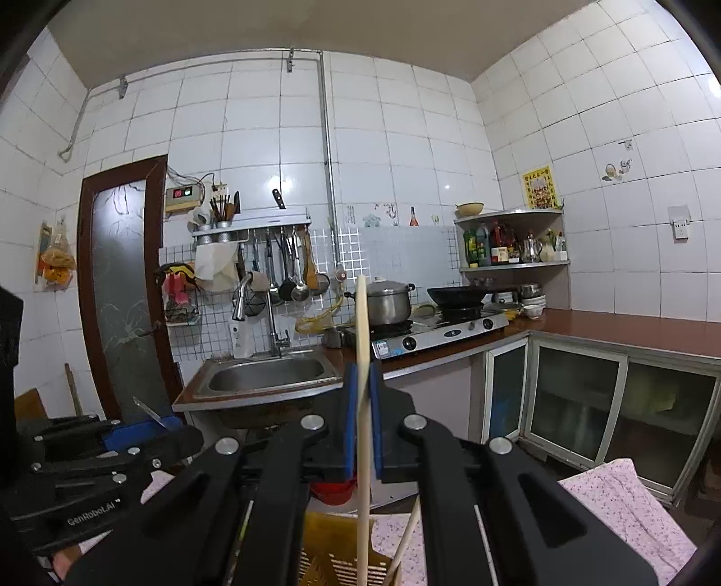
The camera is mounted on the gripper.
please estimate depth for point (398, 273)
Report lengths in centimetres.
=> 157.4 centimetres
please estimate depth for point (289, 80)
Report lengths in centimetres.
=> 130.4 centimetres
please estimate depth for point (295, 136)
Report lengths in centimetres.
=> 134.8 centimetres
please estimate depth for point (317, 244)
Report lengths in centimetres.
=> 140.5 centimetres
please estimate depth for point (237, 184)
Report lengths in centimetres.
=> 125.9 centimetres
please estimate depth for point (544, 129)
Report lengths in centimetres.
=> 130.2 centimetres
